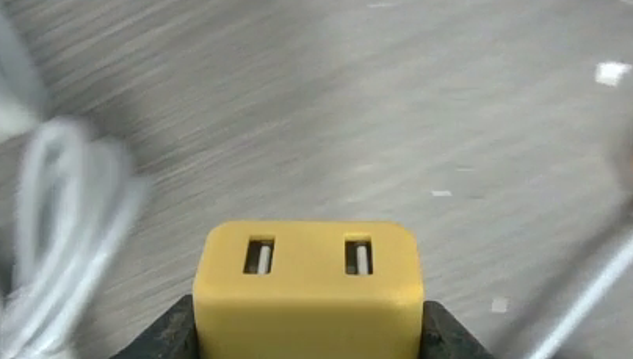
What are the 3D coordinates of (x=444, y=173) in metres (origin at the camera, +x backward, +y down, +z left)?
(-0.279, -0.002, -0.052)

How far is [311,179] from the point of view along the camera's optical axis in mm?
276

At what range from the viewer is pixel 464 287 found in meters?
0.29

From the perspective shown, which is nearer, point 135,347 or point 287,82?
point 135,347

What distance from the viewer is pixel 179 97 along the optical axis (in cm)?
26.7

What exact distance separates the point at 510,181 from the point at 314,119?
85 millimetres

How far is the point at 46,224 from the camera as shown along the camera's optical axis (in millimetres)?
251

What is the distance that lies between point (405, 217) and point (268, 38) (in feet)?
0.30

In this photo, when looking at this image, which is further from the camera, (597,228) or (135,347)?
(597,228)

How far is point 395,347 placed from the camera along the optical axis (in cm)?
11.5

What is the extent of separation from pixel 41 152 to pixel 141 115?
0.135 ft

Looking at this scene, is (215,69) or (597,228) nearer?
(215,69)

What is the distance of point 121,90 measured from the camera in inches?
10.44

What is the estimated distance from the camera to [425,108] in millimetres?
273

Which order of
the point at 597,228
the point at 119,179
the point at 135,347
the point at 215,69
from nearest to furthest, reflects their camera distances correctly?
the point at 135,347 < the point at 119,179 < the point at 215,69 < the point at 597,228

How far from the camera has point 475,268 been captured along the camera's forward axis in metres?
0.29

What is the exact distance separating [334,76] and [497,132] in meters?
0.07

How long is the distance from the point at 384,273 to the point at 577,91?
0.625 feet

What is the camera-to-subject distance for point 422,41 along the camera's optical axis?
268mm

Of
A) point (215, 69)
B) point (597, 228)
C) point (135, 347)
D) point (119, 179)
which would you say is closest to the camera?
point (135, 347)

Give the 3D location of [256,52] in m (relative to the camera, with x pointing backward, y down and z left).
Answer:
(-0.265, -0.048, 0.023)

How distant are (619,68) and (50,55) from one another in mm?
223

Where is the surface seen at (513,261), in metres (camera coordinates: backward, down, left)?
(-0.288, 0.035, -0.084)
